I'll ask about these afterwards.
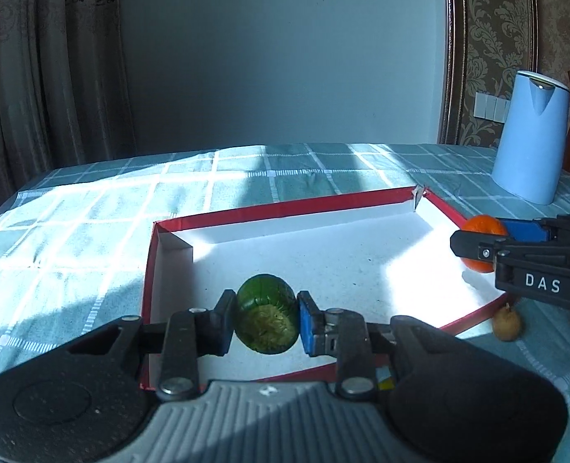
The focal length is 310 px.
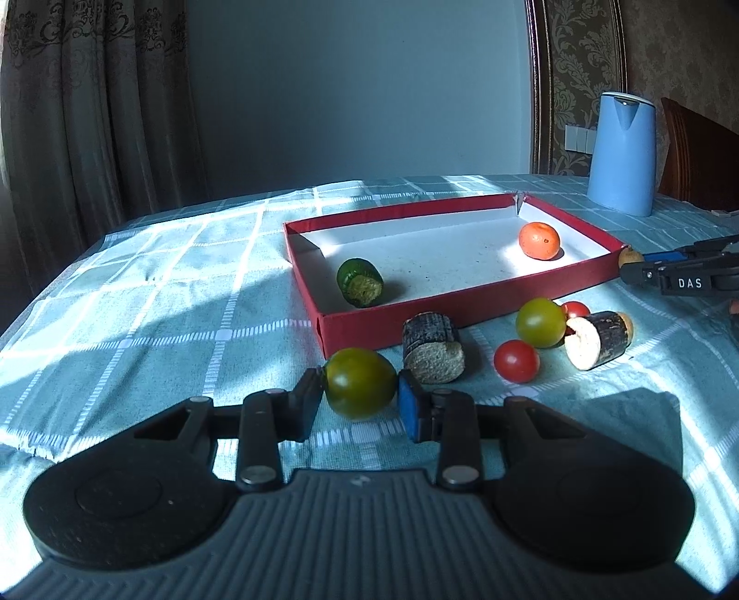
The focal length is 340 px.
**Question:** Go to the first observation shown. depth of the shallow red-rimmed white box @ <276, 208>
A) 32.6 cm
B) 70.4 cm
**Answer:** A

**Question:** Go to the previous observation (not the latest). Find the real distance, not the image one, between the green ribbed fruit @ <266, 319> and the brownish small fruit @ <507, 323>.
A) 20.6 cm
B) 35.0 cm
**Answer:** A

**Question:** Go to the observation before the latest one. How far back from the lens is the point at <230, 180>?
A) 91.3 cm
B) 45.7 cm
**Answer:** B

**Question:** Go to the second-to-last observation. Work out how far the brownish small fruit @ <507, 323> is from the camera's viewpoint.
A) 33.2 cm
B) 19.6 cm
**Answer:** B

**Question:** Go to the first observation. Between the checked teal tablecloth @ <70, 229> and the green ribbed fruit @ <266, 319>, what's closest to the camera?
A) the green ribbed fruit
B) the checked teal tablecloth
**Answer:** A

